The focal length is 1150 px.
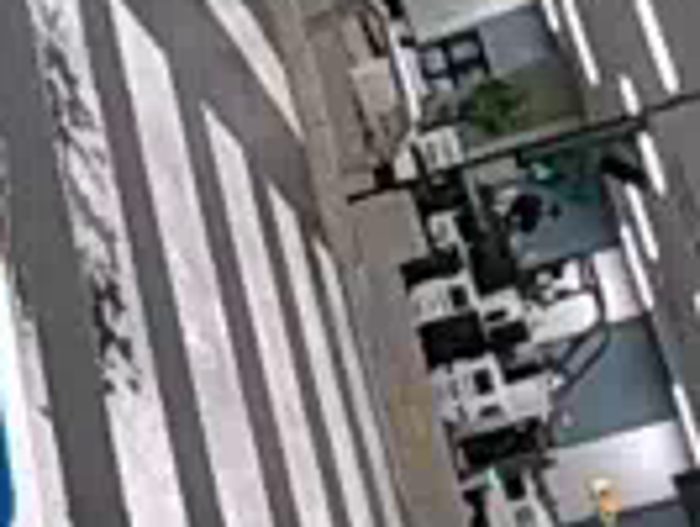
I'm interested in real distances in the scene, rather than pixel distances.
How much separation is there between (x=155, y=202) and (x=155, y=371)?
2.431ft

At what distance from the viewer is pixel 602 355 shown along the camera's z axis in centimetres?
893.0

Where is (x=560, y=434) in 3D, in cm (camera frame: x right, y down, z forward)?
(160.0, 133.1, 887.5)

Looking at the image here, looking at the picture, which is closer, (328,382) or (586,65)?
(328,382)

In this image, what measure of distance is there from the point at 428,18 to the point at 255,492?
16.663 feet

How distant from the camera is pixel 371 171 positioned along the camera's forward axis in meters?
7.91

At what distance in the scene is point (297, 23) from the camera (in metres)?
7.38

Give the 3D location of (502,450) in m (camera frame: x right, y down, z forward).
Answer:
(1.171, 1.470, 8.947)

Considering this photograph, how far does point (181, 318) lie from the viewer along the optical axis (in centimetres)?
355.1

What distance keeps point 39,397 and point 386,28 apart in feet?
19.95

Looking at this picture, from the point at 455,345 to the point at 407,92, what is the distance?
80.88 inches

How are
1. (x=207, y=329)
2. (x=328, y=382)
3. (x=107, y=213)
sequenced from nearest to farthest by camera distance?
(x=107, y=213) → (x=207, y=329) → (x=328, y=382)

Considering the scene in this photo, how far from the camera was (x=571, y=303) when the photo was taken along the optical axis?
28.951 ft

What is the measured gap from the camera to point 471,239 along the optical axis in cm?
863.1

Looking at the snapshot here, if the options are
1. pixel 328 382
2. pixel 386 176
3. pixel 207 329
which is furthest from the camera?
pixel 386 176

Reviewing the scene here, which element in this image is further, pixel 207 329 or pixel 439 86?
pixel 439 86

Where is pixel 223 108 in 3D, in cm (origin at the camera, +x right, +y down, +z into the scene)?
(-58.7, -69.7, 526.8)

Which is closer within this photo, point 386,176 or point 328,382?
point 328,382

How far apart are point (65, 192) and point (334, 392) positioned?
2.97m

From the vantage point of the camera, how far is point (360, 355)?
268.81 inches

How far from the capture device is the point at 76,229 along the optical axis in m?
2.95

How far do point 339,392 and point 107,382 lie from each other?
3.09 metres

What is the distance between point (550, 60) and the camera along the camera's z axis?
7.97 meters
